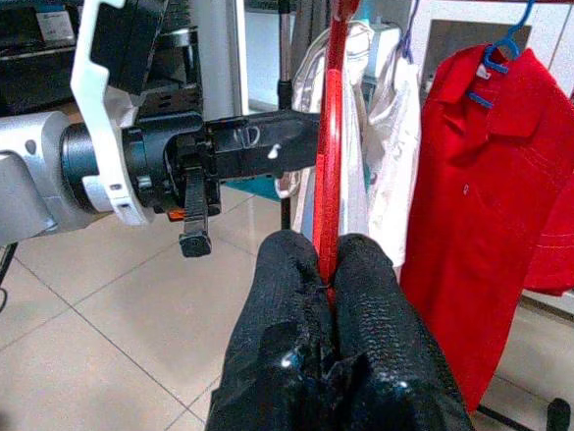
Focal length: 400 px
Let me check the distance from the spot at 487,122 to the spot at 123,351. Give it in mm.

around 1001 mm

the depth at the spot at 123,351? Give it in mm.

around 1051 mm

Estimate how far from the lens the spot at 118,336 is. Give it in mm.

around 1088 mm

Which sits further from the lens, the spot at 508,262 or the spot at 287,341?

the spot at 508,262

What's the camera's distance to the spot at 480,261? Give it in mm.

around 592 mm

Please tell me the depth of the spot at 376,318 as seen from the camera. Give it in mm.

around 65 mm

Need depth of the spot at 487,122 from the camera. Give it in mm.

around 561 mm

